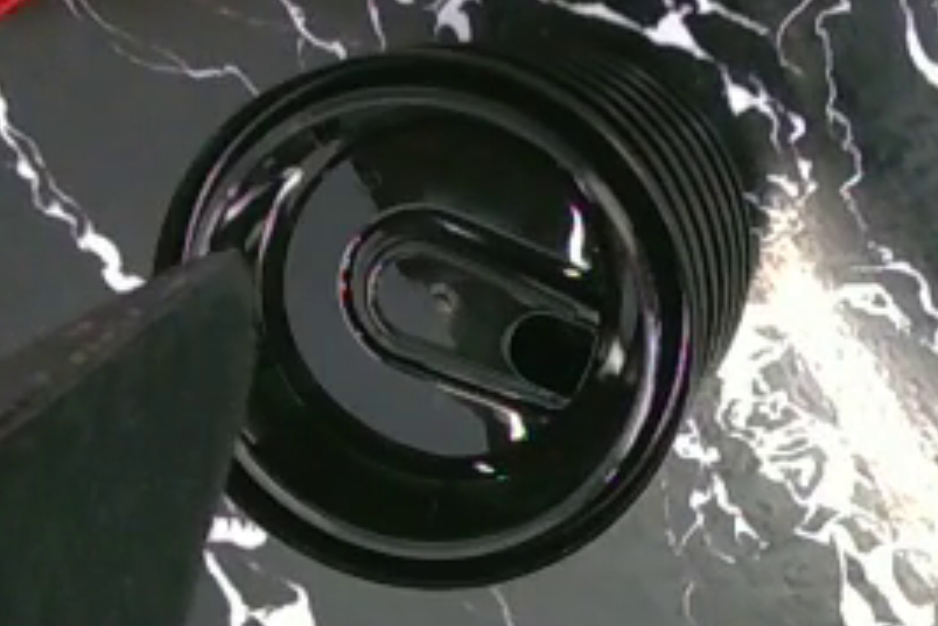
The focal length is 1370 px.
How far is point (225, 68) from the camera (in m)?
0.316
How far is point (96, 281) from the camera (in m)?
0.330
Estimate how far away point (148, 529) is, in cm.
11.7
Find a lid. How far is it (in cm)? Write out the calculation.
Location: (474, 285)
Opposite edges: (355, 60), (520, 572)
Size in pixels = √((520 - 355)² + (572 - 60)²) = 538 px
True size ≈ 8.8 cm
Distance = focal length · true size / size in pixels = 1370 · 8.8 / 538 = 22.4 cm
